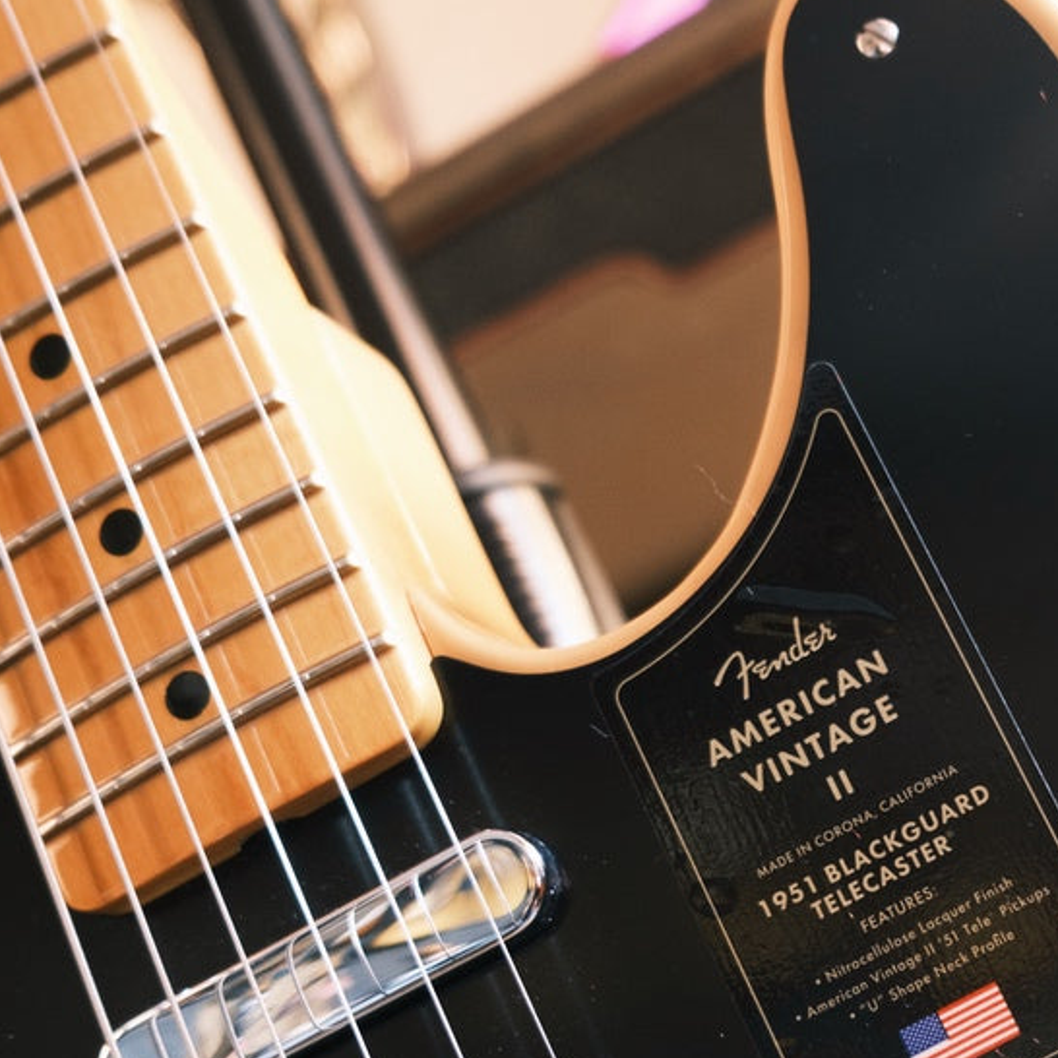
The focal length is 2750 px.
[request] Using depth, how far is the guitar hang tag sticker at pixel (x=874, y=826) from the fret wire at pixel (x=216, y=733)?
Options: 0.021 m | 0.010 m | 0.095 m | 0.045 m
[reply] 0.095 m
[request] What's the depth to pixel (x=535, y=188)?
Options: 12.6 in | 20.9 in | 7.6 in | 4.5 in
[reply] 20.9 in
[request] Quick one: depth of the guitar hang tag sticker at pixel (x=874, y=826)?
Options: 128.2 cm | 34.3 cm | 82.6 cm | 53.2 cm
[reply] 34.3 cm
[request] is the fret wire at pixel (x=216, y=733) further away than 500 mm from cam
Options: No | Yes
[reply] No
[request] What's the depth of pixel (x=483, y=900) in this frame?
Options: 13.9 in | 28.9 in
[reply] 13.9 in
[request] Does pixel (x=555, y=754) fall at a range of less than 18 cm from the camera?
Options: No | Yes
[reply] No
